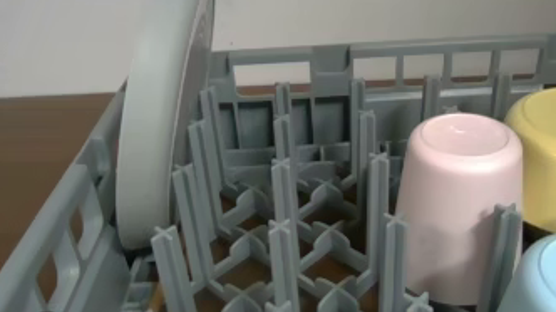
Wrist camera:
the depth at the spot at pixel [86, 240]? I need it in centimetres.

Roughly 30.5 centimetres

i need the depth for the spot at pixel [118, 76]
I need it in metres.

Roughly 0.625 metres

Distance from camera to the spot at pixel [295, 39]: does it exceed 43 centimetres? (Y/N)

Y

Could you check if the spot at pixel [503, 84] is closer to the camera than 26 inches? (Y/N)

Y

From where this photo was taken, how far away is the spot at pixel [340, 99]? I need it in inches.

Roughly 17.4 inches

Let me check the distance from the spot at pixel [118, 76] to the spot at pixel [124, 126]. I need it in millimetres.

Roughly 373 millimetres

